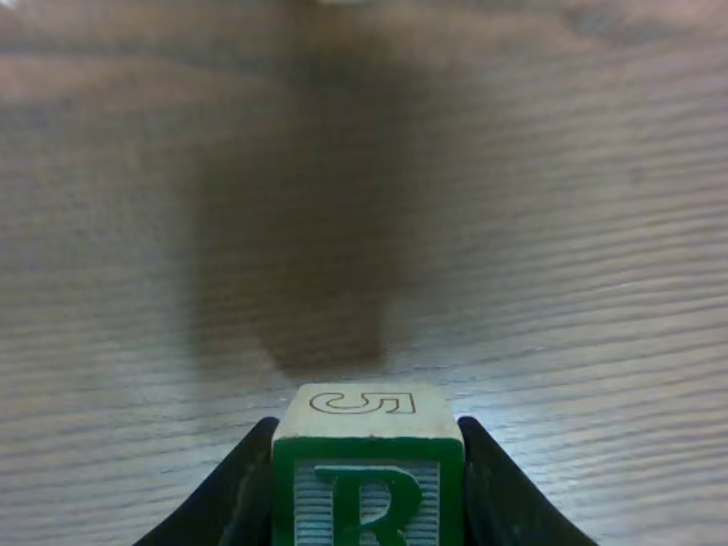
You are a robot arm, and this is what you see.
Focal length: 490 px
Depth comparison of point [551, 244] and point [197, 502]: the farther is point [551, 244].
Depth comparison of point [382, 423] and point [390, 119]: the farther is point [390, 119].
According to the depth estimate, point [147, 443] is 0.13 meters from the camera.
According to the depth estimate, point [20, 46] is 0.13 meters from the camera.
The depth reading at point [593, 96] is 0.14 meters.
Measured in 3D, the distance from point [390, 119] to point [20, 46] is 0.10 meters.
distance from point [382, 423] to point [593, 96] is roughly 0.11 meters
